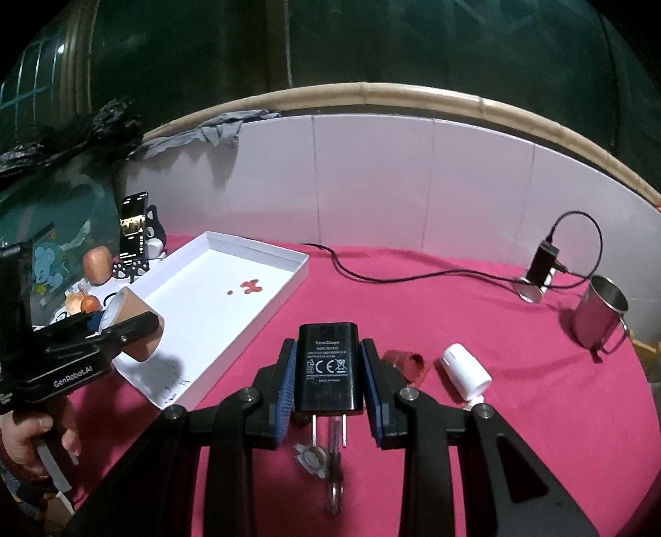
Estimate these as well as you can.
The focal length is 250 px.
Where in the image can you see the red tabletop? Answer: (x=516, y=413)
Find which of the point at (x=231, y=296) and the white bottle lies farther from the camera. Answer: The point at (x=231, y=296).
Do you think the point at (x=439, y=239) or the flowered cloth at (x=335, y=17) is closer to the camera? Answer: No flowered cloth in this image.
